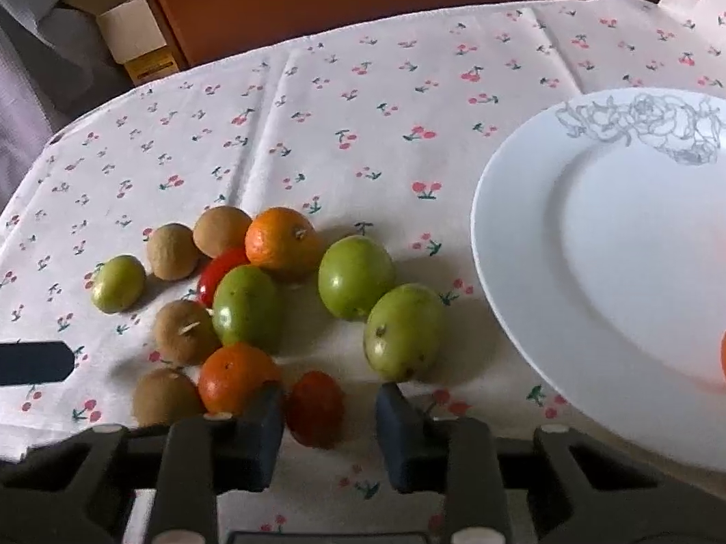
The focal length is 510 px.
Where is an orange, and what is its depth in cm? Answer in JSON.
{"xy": [236, 377], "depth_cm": 17.2}
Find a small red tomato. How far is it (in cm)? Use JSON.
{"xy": [316, 406], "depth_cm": 16.1}
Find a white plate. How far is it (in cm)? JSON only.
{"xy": [595, 253], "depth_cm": 18.4}
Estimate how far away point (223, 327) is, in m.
0.195
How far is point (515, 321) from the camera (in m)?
0.163
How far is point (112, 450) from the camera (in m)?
0.080
